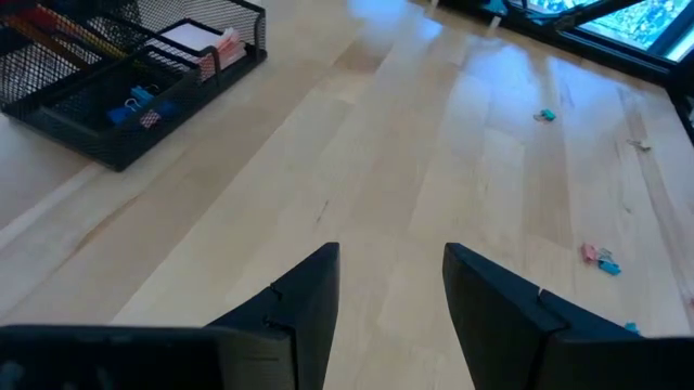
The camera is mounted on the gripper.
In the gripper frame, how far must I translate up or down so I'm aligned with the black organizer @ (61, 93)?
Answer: 4.0 centimeters up
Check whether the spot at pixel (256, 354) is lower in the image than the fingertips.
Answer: yes
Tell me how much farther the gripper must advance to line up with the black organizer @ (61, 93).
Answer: 17.9 centimeters
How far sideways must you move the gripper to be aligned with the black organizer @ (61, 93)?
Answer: 23.1 centimeters left
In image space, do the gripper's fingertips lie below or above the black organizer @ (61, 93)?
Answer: below
